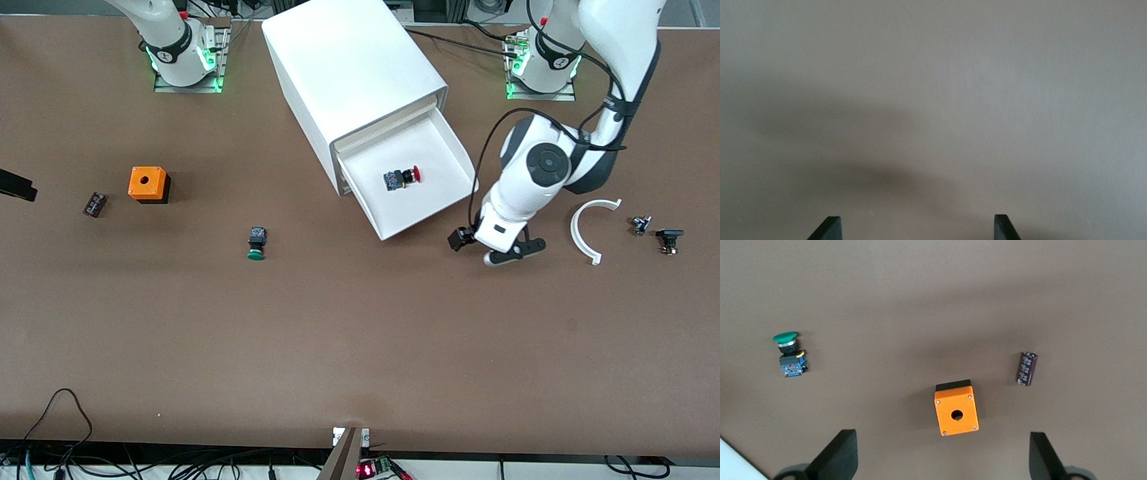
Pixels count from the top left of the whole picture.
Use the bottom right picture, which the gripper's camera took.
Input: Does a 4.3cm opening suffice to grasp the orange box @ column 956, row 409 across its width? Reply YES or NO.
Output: NO.
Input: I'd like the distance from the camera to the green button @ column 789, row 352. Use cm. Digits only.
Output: 53.1
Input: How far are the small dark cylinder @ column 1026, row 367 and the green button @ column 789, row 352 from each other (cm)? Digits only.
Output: 44.0
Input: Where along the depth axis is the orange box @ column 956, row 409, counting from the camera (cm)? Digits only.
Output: 54.2
